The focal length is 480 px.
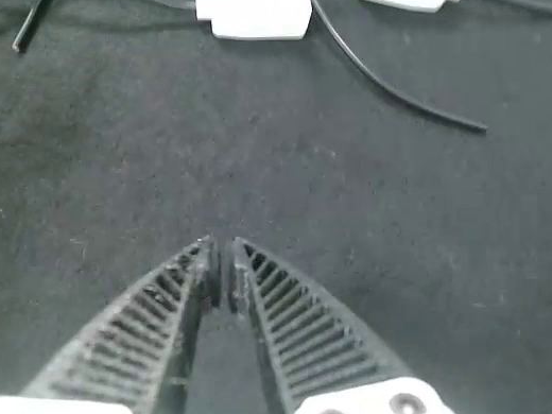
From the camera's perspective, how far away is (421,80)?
251 mm

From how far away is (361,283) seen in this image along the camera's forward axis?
21.1 centimetres

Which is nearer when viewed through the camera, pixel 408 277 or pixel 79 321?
pixel 79 321

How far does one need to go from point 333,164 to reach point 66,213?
12.2 centimetres

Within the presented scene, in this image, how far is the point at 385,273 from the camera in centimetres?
21.4

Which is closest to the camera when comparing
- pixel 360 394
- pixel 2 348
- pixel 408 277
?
pixel 360 394

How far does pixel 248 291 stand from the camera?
0.389ft

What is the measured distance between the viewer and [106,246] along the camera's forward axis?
0.204 metres

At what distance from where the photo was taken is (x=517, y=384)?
206 millimetres

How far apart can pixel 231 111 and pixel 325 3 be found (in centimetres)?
8.5

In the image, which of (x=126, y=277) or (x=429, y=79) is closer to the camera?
(x=126, y=277)

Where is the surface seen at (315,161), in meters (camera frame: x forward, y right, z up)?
(0.228, 0.019, 0.021)

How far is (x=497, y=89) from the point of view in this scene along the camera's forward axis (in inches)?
10.00

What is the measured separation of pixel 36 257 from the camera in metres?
0.199

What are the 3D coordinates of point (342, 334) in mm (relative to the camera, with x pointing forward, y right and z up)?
(97, 13, -25)

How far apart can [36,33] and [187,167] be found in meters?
0.104

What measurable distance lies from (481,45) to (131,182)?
19.8cm

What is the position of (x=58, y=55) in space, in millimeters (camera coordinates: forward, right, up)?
(230, -106, 74)

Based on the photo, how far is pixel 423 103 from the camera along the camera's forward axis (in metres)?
0.245

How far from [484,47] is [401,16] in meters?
0.047

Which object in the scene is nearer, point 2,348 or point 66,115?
point 2,348

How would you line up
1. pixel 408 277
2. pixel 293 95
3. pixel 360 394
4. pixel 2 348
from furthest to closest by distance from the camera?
pixel 293 95 > pixel 408 277 > pixel 2 348 > pixel 360 394

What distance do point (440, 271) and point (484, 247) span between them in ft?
0.082
